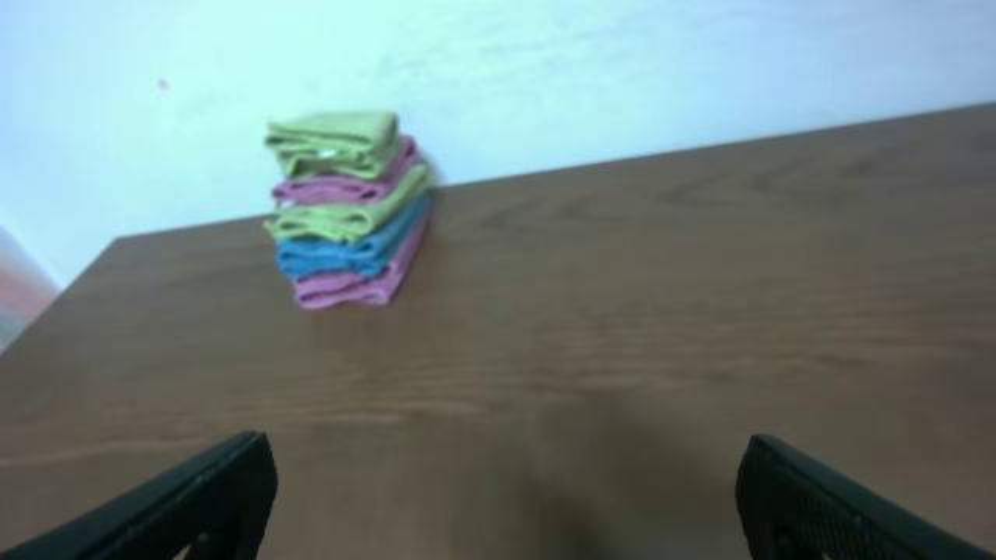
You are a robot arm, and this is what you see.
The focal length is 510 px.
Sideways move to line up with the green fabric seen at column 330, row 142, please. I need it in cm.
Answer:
15.3 centimetres to the left
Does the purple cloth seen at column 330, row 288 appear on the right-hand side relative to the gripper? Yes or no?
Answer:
no
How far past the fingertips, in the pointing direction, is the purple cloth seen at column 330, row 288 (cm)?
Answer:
36.3 centimetres
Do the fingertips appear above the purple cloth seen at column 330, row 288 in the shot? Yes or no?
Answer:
no
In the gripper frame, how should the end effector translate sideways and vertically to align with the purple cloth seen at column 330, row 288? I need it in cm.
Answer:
16.6 centimetres to the left, 14.9 centimetres down
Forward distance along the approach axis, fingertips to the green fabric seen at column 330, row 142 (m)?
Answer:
0.388 metres
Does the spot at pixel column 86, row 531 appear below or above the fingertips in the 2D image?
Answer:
below
